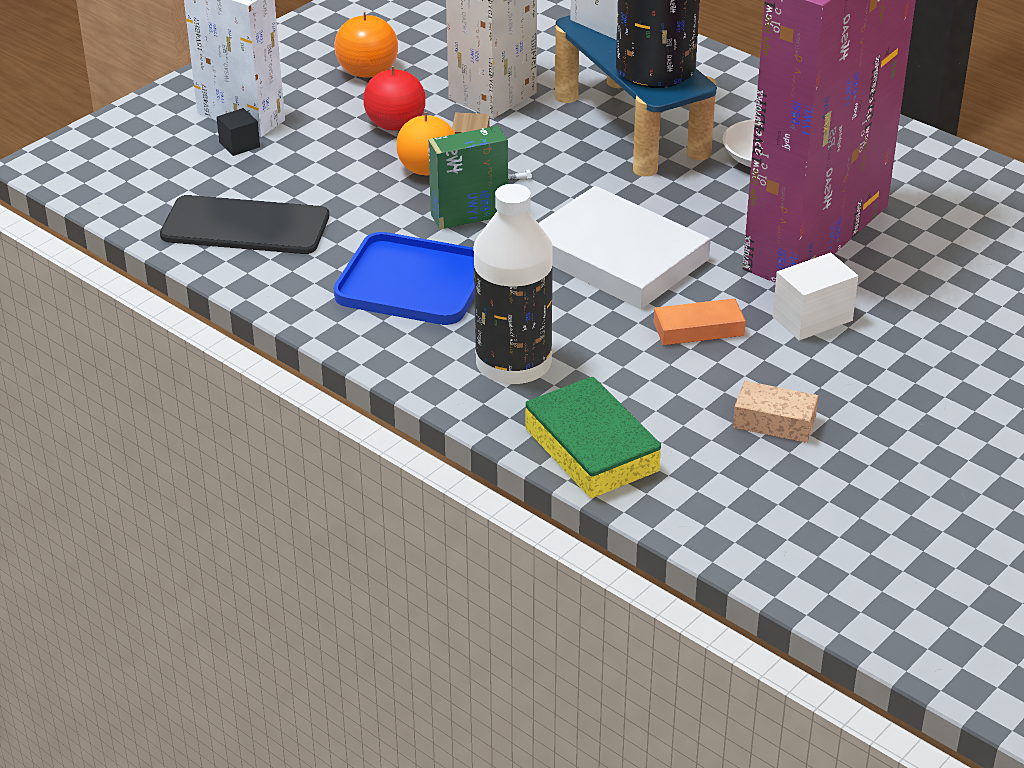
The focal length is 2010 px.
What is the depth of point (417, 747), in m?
1.309
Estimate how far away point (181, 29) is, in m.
3.290
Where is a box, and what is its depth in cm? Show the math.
Location: (622, 246)
Opposite edges: (549, 216), (683, 277)
Span in the image = √((683 − 549)² + (277 − 216)²) = 147 px
Physical span ≈ 14.9 cm
Distance from the camera = focal length × physical span ÷ span in the image = 2010 × 14.9 ÷ 147 = 203.7 cm
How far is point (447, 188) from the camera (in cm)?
196.9
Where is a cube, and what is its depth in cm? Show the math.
Location: (238, 131)
Opposite edges: (232, 112), (245, 151)
Span in the image = √((245 − 232)² + (151 − 112)²) = 41 px
Physical span ≈ 4.3 cm
Distance from the camera = focal length × physical span ÷ span in the image = 2010 × 4.3 ÷ 41 = 210.8 cm
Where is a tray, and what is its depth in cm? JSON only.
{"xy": [409, 278], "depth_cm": 192.7}
